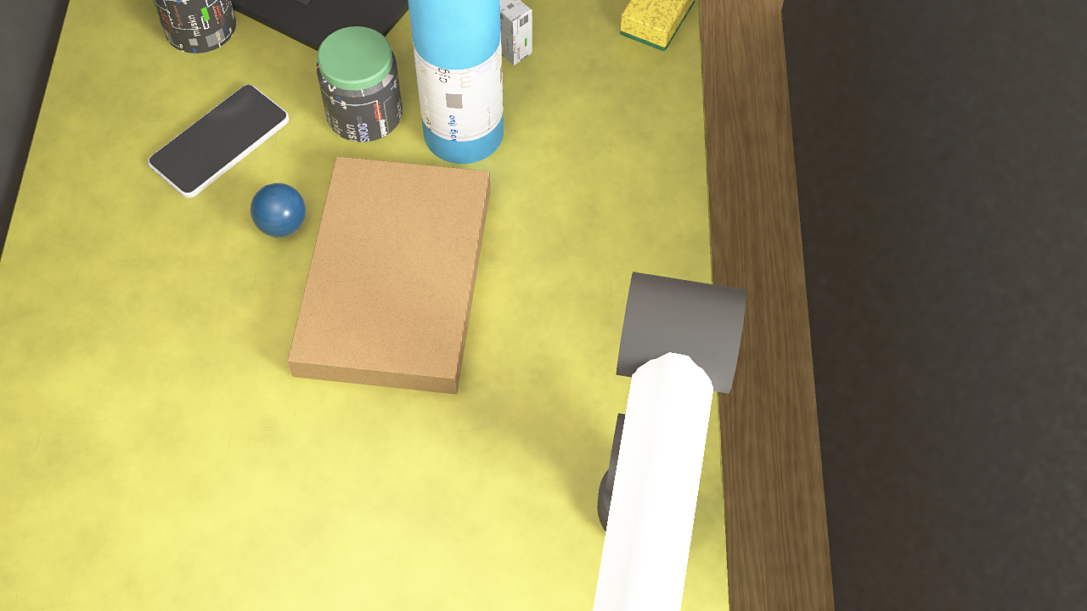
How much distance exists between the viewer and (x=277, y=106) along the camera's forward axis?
4.826 ft

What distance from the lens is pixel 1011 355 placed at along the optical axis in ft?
4.11

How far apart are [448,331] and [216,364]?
23.3cm

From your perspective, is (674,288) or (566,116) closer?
(674,288)

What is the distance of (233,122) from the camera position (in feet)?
4.79

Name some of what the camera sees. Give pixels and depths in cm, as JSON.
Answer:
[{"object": "box", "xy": [392, 276], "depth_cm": 133.1}, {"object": "phone", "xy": [218, 141], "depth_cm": 144.6}]

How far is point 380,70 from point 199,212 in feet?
0.80

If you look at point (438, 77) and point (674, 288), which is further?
point (438, 77)

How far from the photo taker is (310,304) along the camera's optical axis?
1315mm

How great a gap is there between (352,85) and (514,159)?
0.19 metres

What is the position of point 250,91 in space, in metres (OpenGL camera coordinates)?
(-0.325, 0.237, -1.481)

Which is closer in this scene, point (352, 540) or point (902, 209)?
point (352, 540)

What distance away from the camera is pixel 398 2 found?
1.54 meters

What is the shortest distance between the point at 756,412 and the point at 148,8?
3.688ft

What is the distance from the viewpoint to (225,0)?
4.867ft

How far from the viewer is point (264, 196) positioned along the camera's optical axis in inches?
53.30

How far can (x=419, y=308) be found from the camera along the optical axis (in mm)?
1313

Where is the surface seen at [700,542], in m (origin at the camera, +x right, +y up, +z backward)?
(0.144, -0.218, -1.230)
